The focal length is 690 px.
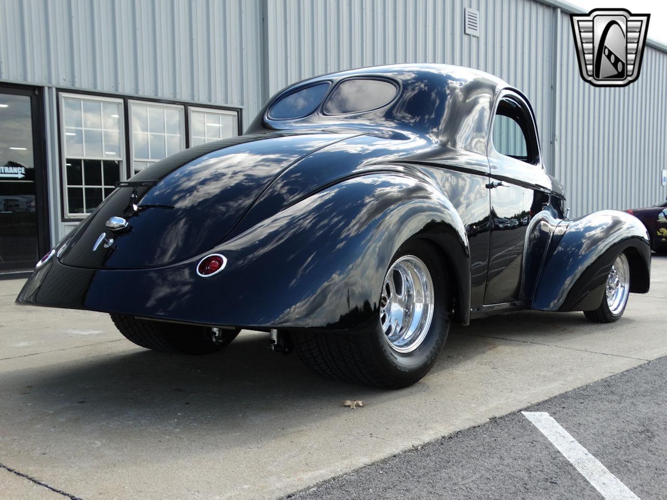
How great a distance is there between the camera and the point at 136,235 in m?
3.16

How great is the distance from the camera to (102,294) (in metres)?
3.01

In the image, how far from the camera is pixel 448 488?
91.4 inches

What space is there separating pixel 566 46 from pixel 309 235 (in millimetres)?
17423

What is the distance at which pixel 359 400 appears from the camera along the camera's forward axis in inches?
130

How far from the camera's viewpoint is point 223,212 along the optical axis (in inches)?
122

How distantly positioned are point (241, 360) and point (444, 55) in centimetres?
1221

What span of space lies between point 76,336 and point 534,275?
3.33 m

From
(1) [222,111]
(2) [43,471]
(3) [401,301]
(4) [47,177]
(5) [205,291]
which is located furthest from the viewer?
(1) [222,111]

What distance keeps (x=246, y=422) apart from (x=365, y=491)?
85cm

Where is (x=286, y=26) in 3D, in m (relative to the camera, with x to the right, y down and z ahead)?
(-0.80, -3.79, 11.71)

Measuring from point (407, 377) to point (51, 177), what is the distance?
7.39 meters

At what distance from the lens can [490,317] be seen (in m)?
5.77

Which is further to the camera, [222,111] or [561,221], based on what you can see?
[222,111]

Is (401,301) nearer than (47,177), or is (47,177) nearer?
(401,301)

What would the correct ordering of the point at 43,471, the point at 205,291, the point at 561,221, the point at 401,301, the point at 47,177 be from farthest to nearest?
1. the point at 47,177
2. the point at 561,221
3. the point at 401,301
4. the point at 205,291
5. the point at 43,471

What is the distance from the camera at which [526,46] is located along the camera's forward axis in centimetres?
1714

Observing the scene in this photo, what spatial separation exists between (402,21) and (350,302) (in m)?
12.0

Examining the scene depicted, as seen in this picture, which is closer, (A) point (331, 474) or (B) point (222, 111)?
(A) point (331, 474)

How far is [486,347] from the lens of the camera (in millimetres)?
4574

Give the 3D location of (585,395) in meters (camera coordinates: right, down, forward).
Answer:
(1.25, 0.72, 3.43)

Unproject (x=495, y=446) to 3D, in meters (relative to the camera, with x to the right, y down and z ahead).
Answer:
(0.64, 0.77, 2.71)

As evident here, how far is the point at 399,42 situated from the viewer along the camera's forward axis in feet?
45.2
